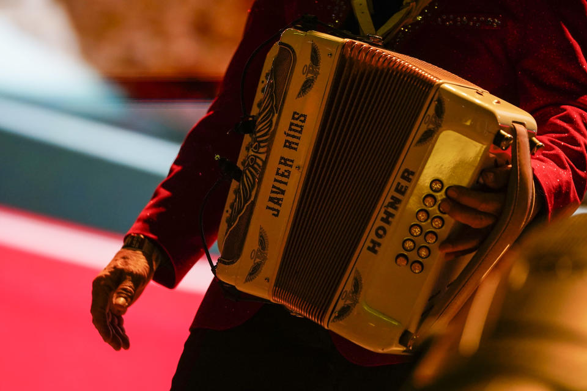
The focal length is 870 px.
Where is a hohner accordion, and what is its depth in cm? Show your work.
Location: (353, 186)
Edge pixels: (314, 320), (392, 54)
Size in the image = sqrt((392 - 314)**2 + (320 - 54)**2) = 277 px
Real size ~ 30.4 cm
Distance = focal length * real size / size in the image = 870 * 30.4 / 277 = 95.5 cm
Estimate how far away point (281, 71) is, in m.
0.98
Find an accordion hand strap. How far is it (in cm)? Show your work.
Location: (494, 239)
Edge pixels: (417, 336), (526, 131)
Size in the image = sqrt((526 - 417)**2 + (336 - 131)**2) = 232 px
Real size ~ 23.2 cm
Distance = focal length * real size / size in the image = 870 * 23.2 / 232 = 87.0 cm
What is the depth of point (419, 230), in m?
0.92
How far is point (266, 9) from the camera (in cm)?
115.8
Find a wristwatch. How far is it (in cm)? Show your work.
Location: (144, 247)
Edge pixels: (126, 236), (162, 259)
Size in the image = sqrt((162 - 126)**2 + (259 - 236)**2) = 43 px
Real size ~ 5.4 cm
Distance = focal length * real size / size in the image = 870 * 5.4 / 43 = 109.3 cm
